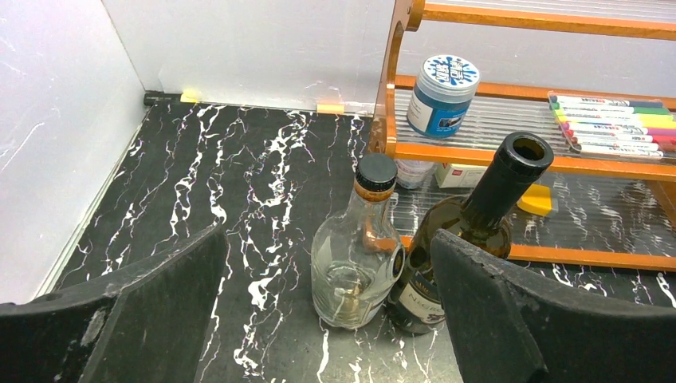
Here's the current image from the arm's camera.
Q1. After spinning the image a half circle, would the dark bottle @ (470, 217) lie left or right of centre?
A1. Left

Q2. A scanner reads this picture one horizontal line at a time, beginning with the bottom line. Which of the blue-lidded jar or the dark bottle @ (470, 217) does it reach first?
A2. The dark bottle

Q3. If a printed copy of the photo were rotated by 180 degrees twice, where would the blue-lidded jar be, right or left?
A3. Right

Q4. Relative to the blue-lidded jar, is a leftward gripper move in the camera view a move away from or toward it?
A4. Away from

Q5. Seen through the front of a slide of this image, which side holds the small box @ (456, 175), right or left?
A5. Right

Q6. Which half of the picture (left or right) would you mask so that the dark bottle @ (470, 217) stays visible?
A6. Left

